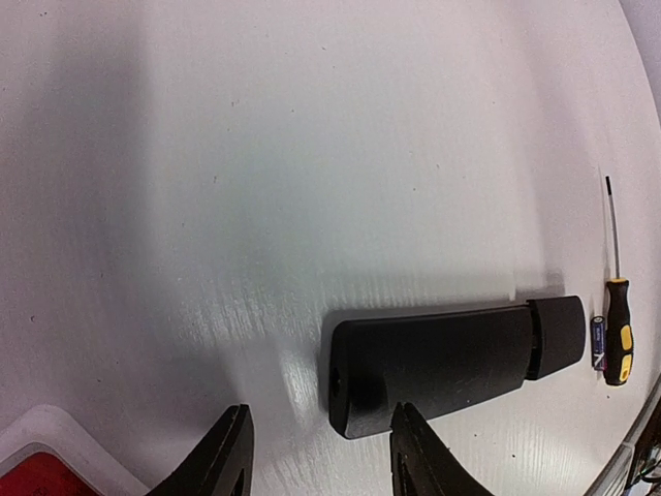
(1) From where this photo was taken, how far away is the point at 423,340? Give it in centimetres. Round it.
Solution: 11cm
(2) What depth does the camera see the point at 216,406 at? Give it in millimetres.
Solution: 93mm
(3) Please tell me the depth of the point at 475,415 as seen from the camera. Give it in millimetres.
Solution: 137mm
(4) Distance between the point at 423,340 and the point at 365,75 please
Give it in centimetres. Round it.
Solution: 9cm
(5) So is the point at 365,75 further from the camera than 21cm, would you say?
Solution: No
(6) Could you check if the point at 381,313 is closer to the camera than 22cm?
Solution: Yes
